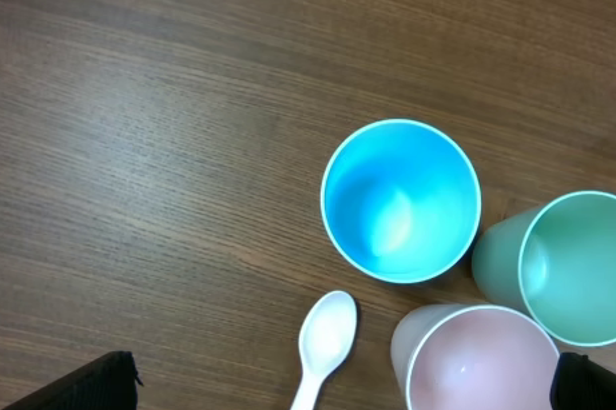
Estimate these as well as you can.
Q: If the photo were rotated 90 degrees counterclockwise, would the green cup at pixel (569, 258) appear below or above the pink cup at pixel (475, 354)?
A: Above.
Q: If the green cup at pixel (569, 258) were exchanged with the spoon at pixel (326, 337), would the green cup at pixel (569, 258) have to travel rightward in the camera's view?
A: No.
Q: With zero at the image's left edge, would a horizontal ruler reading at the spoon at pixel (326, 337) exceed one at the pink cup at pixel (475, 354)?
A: No.
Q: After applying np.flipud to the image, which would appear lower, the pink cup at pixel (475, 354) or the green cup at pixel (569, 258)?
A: The green cup.
